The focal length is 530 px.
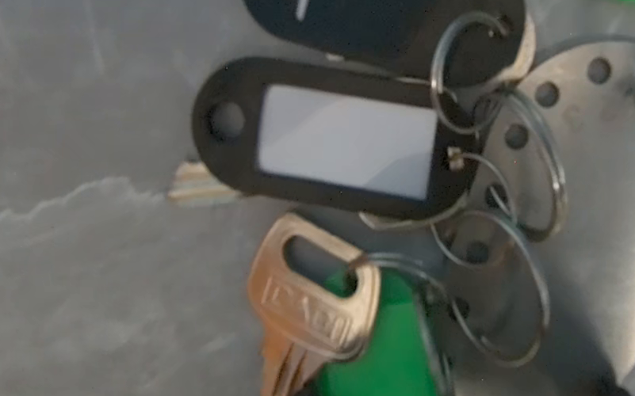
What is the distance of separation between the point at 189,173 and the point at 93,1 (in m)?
0.033

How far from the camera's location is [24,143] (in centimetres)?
11.4

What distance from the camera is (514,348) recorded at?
3.77 inches

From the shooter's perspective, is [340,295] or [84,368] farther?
[84,368]

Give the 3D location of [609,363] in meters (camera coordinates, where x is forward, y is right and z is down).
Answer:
(0.092, 0.052, 0.028)

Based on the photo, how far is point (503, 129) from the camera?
0.289 feet

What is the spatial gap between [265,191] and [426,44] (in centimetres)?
3.7

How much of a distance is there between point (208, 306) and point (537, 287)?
0.060 meters

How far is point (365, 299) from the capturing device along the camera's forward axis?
9.7 cm

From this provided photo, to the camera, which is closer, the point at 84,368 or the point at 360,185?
the point at 360,185

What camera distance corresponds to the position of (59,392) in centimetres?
12.3

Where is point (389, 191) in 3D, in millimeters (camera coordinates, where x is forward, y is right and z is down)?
(95, 13, -1)

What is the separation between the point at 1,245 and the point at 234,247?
0.044 meters

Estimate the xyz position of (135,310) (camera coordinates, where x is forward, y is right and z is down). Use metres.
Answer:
(0.115, -0.031, 0.018)

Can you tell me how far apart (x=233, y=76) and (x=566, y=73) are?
0.190 ft

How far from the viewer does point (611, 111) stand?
82mm

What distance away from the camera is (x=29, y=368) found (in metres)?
0.123

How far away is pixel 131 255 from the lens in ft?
0.370

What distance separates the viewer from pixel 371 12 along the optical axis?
0.289 ft

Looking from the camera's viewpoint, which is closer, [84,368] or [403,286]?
[403,286]

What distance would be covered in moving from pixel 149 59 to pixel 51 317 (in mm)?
49
